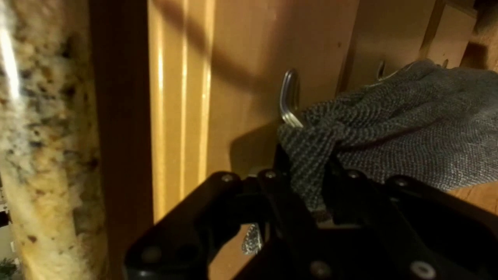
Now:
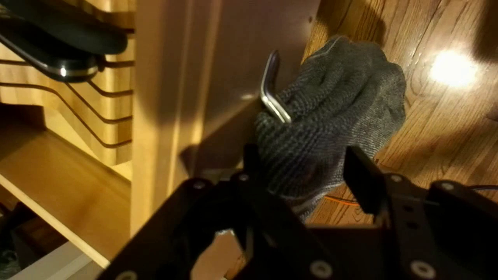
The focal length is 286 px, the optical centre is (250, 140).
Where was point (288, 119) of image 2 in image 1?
moved
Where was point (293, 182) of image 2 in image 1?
moved
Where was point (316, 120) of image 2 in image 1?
moved
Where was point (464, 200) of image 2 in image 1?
on the gripper
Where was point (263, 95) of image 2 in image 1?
moved
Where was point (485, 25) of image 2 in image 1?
out of view
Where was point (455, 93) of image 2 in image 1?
out of view
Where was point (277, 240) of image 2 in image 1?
on the gripper
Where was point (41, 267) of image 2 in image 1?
out of view
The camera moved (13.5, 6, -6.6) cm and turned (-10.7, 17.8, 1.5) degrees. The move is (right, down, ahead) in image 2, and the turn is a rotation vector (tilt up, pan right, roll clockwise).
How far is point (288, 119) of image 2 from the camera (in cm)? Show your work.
Match in image 1: it moved, so can't triangulate
Depth ≈ 16.4 cm
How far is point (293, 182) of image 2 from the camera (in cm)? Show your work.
Match in image 1: it moved, so can't triangulate
Depth ≈ 16.6 cm
